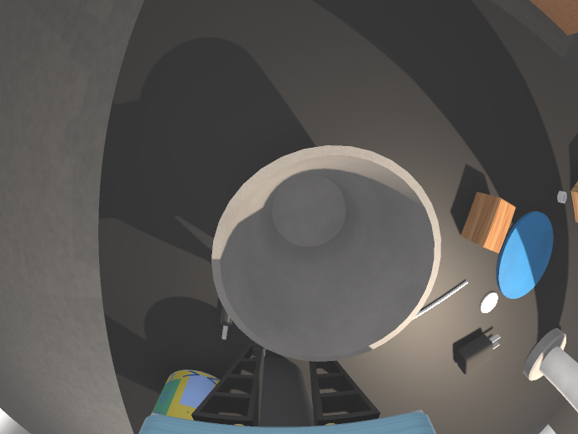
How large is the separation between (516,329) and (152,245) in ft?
1.345

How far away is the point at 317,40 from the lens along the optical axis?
16.1cm

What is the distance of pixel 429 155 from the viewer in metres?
0.180

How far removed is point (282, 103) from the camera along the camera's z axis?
0.172 metres

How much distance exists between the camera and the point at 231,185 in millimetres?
185

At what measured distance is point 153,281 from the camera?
20.1 centimetres

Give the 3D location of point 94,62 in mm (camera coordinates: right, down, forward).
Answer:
(-851, -667, 805)

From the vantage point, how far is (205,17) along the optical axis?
0.155 metres

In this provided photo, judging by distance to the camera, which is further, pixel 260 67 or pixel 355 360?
pixel 355 360

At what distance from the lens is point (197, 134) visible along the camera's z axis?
176 millimetres

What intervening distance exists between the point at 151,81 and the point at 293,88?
4.27 inches

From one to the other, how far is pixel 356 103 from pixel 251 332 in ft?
0.520

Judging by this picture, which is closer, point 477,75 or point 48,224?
point 477,75

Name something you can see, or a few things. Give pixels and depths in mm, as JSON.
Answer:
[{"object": "nut", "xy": [561, 196], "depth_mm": 181}, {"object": "coin", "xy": [488, 302], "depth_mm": 210}, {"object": "cup", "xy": [326, 253], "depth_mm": 177}, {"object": "block", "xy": [488, 222], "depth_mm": 164}, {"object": "plug", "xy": [476, 352], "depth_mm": 203}, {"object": "coaster", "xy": [524, 255], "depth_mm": 198}]

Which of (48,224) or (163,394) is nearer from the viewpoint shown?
(163,394)

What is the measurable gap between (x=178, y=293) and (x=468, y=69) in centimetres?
30.9

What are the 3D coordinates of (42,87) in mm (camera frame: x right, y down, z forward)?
(-1234, -636, 808)

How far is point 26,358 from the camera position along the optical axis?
1215mm
